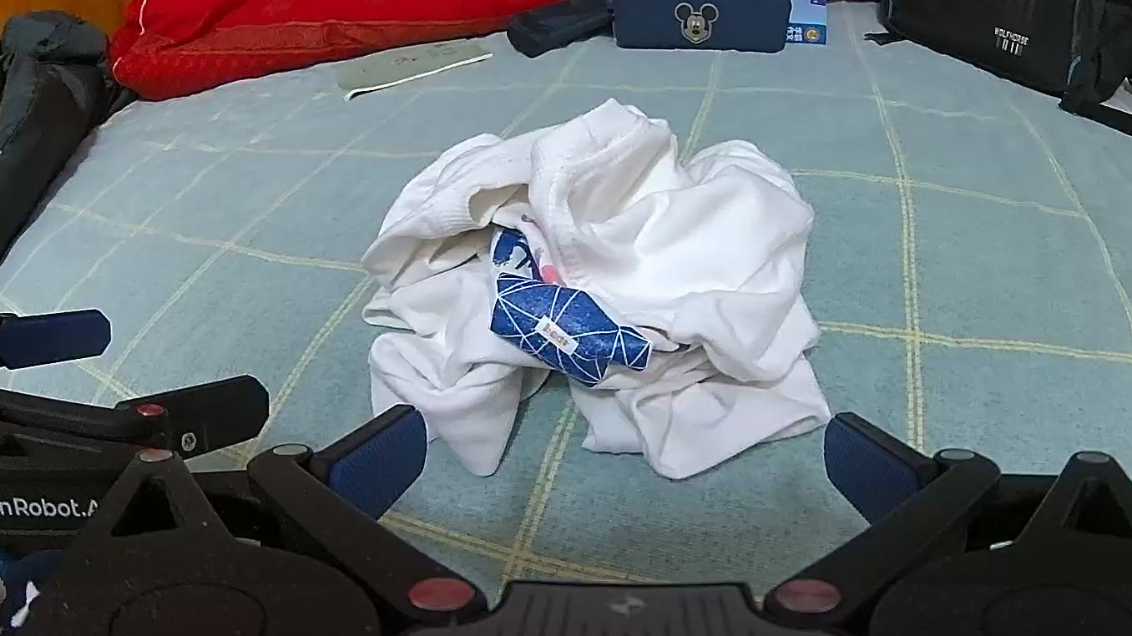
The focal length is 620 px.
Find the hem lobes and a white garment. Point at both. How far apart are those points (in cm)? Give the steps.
Hem lobes: pixel (482, 432), depth ≈ 25.1 cm
White garment: pixel (598, 282), depth ≈ 25.2 cm
Difference in the image plane ≈ 8.0 cm
Depth difference = 25.2 - 25.1 = 0.1 cm
Straight-line distance = √(difference in the image plane² + depth difference²) = √(8.0² + 0.1²) = 8.0 cm
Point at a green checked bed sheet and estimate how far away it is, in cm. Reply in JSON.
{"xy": [982, 299], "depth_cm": 31.3}
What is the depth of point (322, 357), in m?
0.313
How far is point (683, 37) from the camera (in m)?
0.658
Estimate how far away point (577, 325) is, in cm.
22.8
